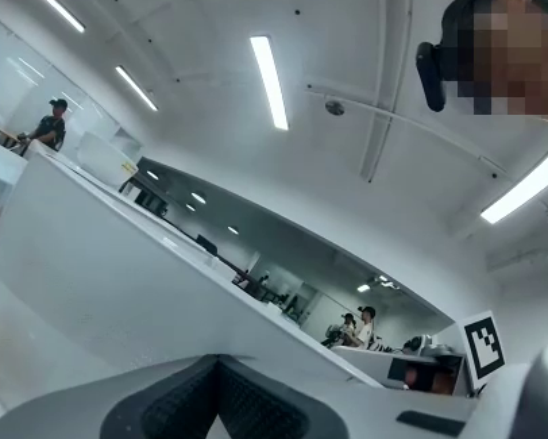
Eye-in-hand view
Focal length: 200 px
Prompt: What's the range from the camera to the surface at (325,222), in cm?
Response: Roughly 356.2 cm.

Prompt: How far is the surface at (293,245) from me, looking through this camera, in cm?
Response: The camera is 529.9 cm from the surface at (293,245).

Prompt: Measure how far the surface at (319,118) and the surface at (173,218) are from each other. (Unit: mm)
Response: My estimate is 4504 mm.

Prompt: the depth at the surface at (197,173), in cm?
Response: Close to 434.7 cm.

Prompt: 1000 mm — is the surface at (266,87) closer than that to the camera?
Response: no

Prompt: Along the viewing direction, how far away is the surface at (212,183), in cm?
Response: It's about 418.7 cm away.

